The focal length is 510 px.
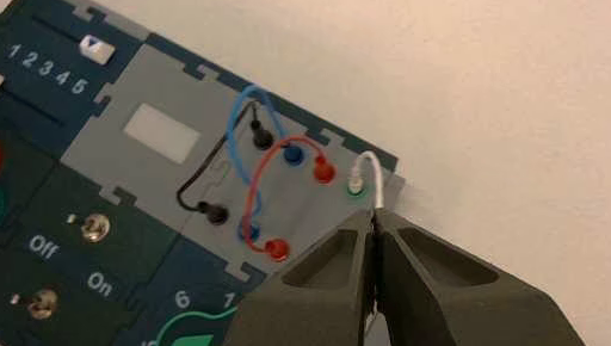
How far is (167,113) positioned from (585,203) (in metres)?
0.318

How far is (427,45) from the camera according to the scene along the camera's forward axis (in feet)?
1.388

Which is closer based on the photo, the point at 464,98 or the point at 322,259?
the point at 322,259

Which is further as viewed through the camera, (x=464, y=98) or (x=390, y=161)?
(x=464, y=98)

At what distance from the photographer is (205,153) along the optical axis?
33.5cm

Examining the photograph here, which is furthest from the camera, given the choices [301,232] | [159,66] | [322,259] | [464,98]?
[464,98]

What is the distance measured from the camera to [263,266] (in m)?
0.313

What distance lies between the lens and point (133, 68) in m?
0.356

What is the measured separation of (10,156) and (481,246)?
338 millimetres

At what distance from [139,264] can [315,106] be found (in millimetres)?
185

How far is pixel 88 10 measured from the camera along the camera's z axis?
1.219 feet

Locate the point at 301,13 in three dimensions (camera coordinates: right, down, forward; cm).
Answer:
(-0.3, -14.1, 44.3)

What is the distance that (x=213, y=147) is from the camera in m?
0.336

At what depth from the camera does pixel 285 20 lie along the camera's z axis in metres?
0.443

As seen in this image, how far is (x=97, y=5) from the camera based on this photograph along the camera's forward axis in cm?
37.2

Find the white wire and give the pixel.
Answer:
(378,185)

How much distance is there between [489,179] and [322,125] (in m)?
0.152

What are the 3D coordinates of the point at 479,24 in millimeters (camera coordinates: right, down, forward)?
(151, -129, 423)
